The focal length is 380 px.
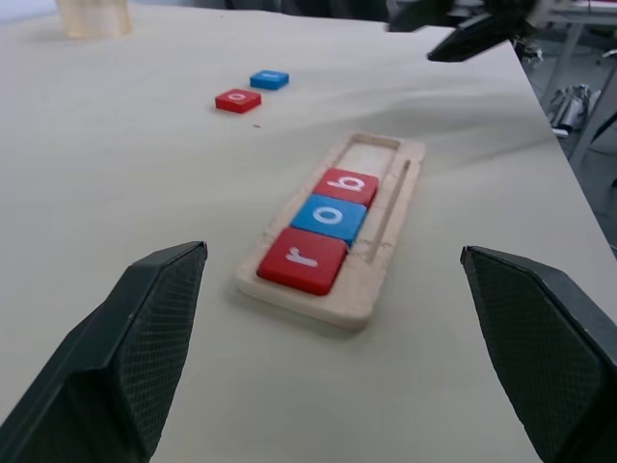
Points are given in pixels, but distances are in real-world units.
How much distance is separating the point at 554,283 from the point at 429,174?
0.175 metres

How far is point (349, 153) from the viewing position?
24.8 centimetres

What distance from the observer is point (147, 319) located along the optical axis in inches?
2.58

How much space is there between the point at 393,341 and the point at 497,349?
0.056 metres

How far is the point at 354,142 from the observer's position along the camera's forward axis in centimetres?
26.2

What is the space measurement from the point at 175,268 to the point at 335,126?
23.4cm

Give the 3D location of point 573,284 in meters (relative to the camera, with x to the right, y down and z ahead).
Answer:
(0.050, 0.009, 0.071)

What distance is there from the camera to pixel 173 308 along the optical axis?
7.8 centimetres

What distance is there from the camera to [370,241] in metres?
0.171

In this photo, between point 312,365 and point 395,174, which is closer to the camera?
point 312,365

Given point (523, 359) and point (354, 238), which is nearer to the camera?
point (523, 359)

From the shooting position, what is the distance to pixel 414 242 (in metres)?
0.183

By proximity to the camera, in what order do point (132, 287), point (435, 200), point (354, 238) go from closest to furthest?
1. point (132, 287)
2. point (354, 238)
3. point (435, 200)

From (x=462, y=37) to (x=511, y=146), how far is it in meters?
0.104

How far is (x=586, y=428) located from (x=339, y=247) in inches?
4.28

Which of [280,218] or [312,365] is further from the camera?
[280,218]

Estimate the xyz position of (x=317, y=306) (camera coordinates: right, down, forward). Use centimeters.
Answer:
(0.4, 2.7, 14.1)

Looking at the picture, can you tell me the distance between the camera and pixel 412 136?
0.919 ft

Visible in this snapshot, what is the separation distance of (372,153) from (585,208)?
4.99 inches

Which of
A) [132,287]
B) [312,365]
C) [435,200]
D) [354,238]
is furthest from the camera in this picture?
[435,200]

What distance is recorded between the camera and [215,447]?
94 mm

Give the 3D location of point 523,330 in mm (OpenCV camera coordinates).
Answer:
(43, 19, 74)

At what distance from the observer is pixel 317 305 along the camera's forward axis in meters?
0.141
